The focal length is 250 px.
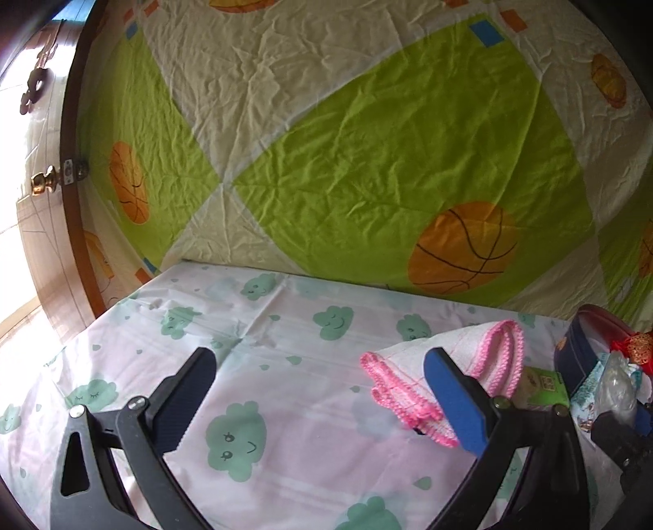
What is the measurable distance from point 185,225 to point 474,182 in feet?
1.338

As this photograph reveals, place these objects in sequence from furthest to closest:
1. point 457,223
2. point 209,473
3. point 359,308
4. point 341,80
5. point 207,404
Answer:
point 359,308
point 457,223
point 341,80
point 207,404
point 209,473

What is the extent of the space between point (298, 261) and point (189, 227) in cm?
18.6

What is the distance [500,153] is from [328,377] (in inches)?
11.87

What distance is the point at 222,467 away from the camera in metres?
0.124

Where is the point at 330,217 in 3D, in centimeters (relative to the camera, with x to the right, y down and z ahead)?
(1.3, -7.2, 28.8)

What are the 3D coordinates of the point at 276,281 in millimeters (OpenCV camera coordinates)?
(-62, 3, 357)

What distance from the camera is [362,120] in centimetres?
22.3

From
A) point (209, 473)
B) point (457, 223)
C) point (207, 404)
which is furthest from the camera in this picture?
point (457, 223)

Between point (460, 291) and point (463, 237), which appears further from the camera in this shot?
point (460, 291)

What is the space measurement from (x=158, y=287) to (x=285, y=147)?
0.267 meters

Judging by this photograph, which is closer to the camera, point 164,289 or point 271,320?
point 271,320

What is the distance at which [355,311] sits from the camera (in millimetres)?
308

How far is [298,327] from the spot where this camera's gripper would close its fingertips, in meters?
0.146

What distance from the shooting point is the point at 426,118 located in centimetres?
20.5

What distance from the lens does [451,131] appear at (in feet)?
0.670

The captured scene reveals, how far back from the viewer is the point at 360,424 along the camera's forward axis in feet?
0.554

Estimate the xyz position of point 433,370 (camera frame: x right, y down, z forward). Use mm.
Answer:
(52, 42, 100)

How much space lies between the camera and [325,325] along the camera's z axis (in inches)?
11.02

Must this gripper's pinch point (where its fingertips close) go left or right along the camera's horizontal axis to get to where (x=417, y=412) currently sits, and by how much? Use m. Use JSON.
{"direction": "right", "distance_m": 0.065}

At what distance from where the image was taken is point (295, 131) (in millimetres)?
243

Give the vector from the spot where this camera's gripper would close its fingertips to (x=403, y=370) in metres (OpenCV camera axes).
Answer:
(0.063, 0.034, 0.041)

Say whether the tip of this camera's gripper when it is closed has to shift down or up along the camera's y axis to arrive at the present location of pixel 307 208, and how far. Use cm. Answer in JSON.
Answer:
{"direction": "up", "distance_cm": 11.8}

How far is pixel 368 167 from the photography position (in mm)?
247

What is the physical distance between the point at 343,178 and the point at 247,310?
0.192 metres

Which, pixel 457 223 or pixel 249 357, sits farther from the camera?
pixel 457 223

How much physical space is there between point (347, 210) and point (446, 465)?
0.271m
